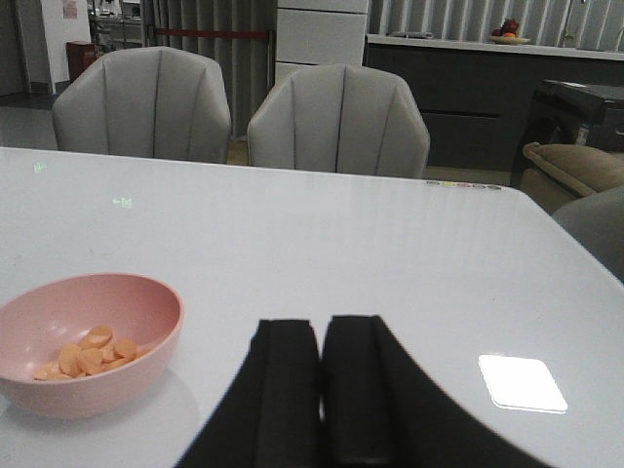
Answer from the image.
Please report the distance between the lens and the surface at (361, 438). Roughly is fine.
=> It's about 0.08 m away.
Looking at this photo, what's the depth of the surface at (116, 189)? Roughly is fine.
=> Looks like 0.75 m.
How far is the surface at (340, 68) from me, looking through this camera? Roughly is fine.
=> Roughly 1.34 m from the viewpoint.
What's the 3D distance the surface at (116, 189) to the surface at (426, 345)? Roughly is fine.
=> Approximately 0.54 m.
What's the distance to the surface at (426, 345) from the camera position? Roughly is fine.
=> Depth: 0.43 m.
